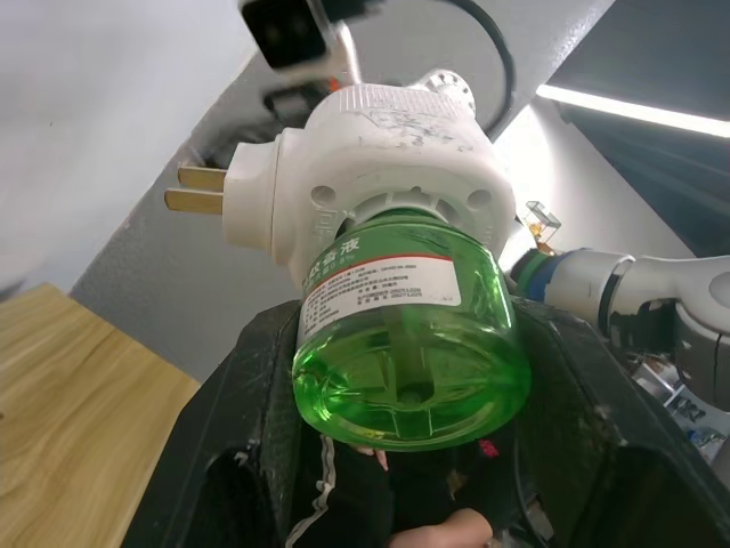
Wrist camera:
1. What depth does the camera see pixel (495,380) at?
Options: 46 mm | 77 mm | 129 mm
77 mm
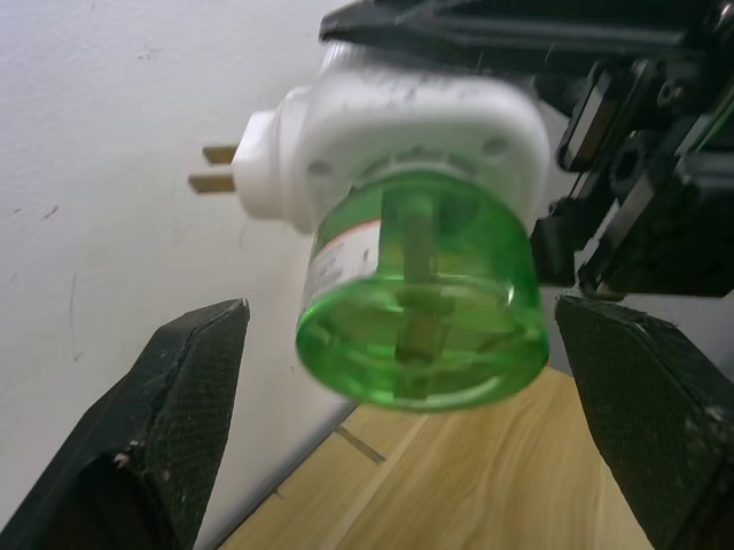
2. What depth does the camera see the green bottle seen at (421,300) at?
Options: 509 mm | 143 mm | 270 mm | 76 mm
76 mm
